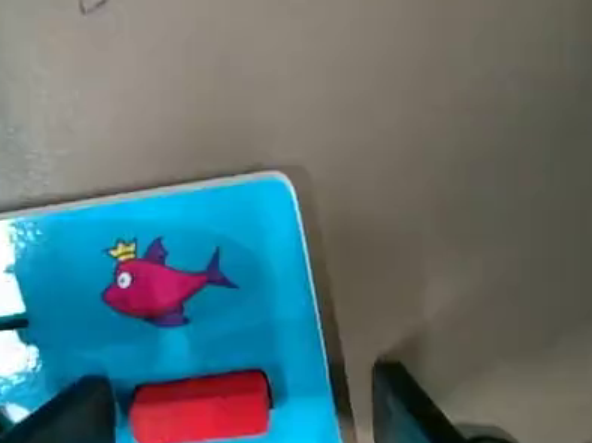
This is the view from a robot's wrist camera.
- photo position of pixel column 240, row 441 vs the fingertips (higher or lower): lower
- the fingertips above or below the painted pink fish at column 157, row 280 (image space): below
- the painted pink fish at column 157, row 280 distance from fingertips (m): 0.04
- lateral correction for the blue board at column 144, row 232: left
